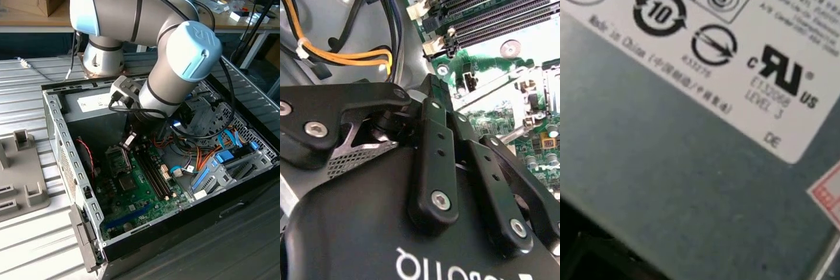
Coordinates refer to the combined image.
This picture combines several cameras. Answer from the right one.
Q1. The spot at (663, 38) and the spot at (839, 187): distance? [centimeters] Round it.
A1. 3 cm

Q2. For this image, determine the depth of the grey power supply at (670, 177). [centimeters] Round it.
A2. 4 cm

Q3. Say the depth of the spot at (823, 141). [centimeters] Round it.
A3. 5 cm

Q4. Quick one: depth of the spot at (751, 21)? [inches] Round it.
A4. 2 in

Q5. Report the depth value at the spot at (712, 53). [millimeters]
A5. 49 mm

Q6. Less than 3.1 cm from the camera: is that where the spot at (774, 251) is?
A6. no

